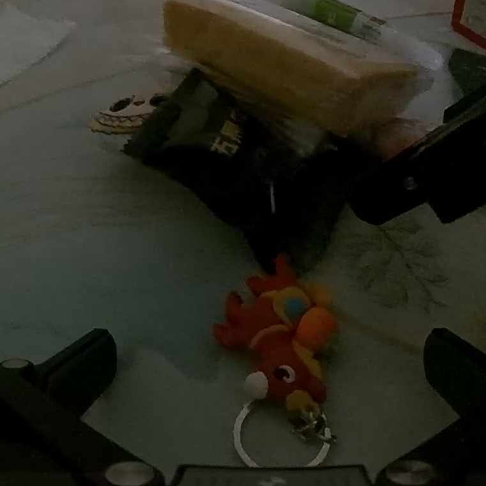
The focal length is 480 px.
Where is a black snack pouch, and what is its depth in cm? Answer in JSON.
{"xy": [284, 200], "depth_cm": 17.3}
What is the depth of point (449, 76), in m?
0.279
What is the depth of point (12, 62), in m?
0.281
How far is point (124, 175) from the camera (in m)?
0.208
